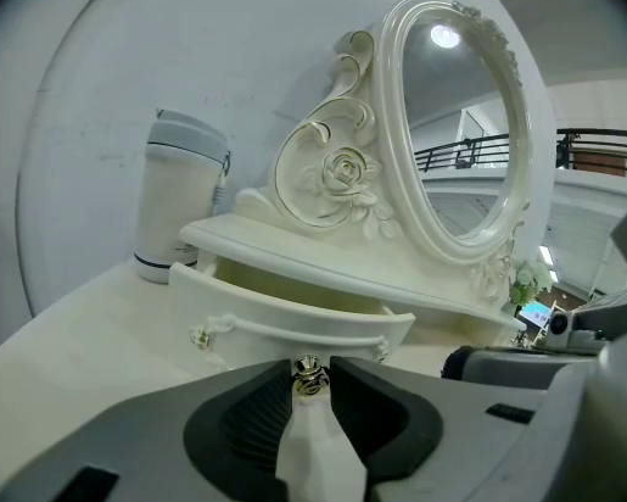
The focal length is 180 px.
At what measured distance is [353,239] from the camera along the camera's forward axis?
27.2 centimetres

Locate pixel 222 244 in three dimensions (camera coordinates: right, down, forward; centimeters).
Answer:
(-5.7, -0.5, 10.7)

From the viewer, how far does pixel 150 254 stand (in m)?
0.16

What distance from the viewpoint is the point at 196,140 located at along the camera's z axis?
0.14 m

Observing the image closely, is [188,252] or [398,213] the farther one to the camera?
[398,213]

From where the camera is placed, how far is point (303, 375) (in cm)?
9.7

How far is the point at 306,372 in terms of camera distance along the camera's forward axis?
0.10 metres

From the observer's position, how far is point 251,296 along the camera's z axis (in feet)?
0.32

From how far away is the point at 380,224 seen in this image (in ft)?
0.90

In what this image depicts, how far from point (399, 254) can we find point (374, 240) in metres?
0.06

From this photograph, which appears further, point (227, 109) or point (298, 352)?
point (227, 109)

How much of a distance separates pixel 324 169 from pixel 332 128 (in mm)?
66

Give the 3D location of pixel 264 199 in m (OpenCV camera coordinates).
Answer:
(-0.062, -0.067, 0.228)

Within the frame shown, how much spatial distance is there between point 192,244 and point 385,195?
25.6 cm

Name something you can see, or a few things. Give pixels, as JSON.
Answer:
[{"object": "dark balcony railing", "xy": [606, 143]}]

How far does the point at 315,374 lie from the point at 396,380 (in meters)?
0.05

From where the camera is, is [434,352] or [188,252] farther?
[434,352]

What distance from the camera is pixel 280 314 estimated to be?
0.327 ft
